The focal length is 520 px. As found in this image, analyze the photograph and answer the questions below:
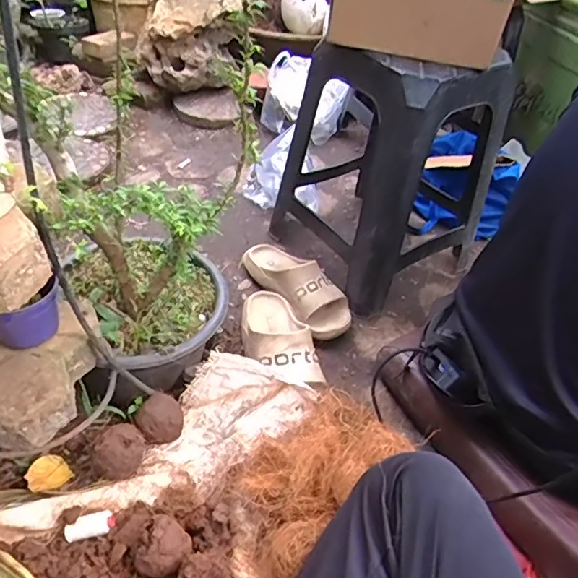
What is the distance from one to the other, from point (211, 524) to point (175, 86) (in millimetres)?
1403

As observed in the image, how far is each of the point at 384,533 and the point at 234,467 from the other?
0.811 ft

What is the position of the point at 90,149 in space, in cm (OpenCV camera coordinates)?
(-52.8, -37.2, 137.7)

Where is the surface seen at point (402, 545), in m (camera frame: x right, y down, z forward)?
(0.112, 0.255, 0.513)

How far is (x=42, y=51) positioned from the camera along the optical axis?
6.802 ft

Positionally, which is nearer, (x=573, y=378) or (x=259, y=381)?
(x=573, y=378)

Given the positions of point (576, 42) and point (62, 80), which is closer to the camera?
point (576, 42)

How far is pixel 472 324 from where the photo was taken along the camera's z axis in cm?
73.9

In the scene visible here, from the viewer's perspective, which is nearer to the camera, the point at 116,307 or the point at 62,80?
the point at 116,307

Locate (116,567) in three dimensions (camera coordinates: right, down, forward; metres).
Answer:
(-0.201, 0.324, 0.602)

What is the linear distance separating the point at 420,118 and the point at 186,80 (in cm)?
104.8

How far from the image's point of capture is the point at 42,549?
0.63m

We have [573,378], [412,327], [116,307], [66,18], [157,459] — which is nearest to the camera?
[573,378]

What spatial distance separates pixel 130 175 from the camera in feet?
4.67

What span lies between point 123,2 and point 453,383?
1848 mm

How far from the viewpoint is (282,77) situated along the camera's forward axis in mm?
1661

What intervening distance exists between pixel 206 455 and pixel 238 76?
1278mm

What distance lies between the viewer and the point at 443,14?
2.550 feet

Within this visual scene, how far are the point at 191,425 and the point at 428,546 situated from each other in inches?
15.45

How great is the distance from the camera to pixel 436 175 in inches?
49.53

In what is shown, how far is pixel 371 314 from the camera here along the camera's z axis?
104.6 centimetres

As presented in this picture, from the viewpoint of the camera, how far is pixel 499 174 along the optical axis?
4.013ft

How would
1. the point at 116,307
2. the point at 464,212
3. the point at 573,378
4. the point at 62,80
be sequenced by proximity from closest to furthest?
the point at 573,378
the point at 116,307
the point at 464,212
the point at 62,80
